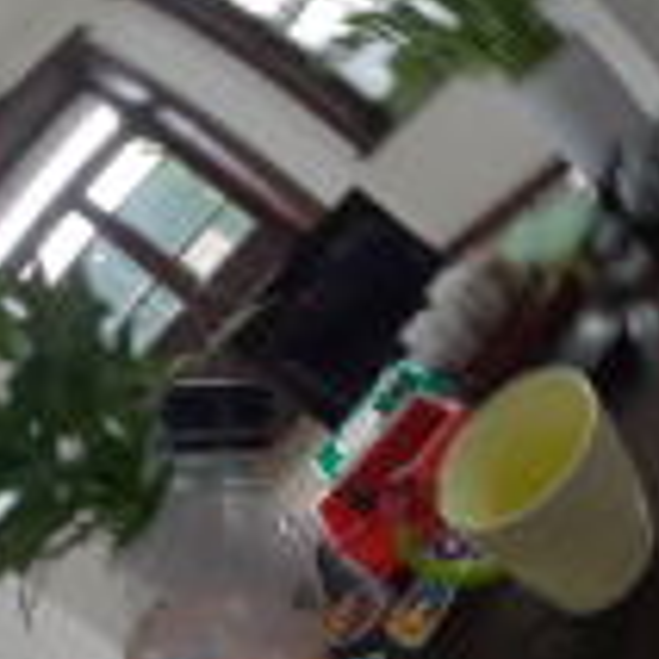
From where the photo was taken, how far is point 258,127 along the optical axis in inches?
126.97

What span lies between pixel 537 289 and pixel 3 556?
1.774 ft

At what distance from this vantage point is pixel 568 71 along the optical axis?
1.746 feet

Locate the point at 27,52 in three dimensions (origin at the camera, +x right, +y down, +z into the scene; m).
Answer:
(-1.826, -2.007, 2.876)

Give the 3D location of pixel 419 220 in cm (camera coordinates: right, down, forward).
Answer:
(59.4, -71.9, 345.4)

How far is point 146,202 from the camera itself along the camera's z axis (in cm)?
343.3

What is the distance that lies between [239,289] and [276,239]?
1.360 feet

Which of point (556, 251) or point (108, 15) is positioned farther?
point (108, 15)

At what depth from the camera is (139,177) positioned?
3.419m

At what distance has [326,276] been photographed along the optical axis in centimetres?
96.9

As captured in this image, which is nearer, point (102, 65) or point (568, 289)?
point (568, 289)

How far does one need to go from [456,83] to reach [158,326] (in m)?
2.459

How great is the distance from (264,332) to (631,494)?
87.8cm

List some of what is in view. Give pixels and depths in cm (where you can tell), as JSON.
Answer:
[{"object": "yellow cup", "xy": [556, 494], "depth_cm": 19.0}, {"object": "leafy green plant", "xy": [15, 388]}]

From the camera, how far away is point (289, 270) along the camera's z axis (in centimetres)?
106.9

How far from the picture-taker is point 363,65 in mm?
3177

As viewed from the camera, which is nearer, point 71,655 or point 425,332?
point 425,332

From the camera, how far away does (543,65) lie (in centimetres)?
53.8
